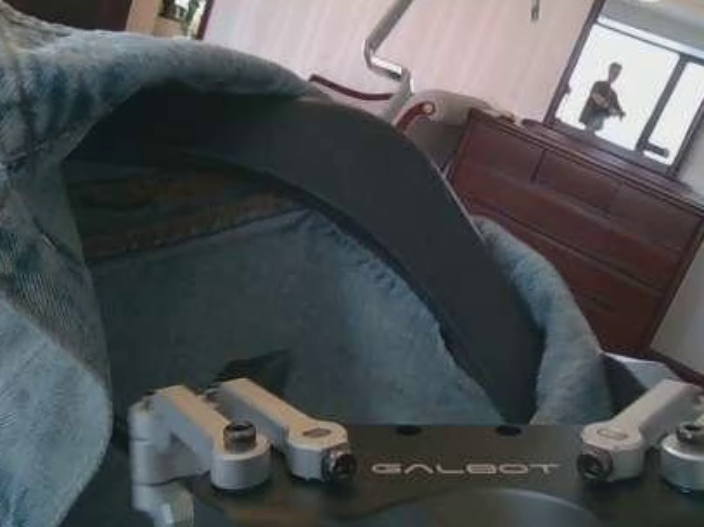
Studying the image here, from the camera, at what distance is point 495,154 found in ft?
10.07

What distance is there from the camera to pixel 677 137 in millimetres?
3048

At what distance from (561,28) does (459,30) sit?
0.56m

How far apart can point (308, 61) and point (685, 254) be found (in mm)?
2443

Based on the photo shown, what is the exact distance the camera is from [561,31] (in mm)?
3275

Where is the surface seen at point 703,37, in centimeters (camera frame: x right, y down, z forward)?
(161.7, -104.2, 291.4)

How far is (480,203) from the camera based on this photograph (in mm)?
3104

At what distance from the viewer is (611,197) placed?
2833mm

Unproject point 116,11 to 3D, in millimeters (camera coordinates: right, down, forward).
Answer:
(-1663, -1795, 4805)

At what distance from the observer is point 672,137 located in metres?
3.06

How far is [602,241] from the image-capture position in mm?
2880

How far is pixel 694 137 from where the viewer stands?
9.923 ft

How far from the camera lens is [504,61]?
3.45 meters

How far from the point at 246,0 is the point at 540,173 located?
2.33 metres

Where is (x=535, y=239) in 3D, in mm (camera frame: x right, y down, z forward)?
(826, -109, 2991)

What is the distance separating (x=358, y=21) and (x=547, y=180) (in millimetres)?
1591
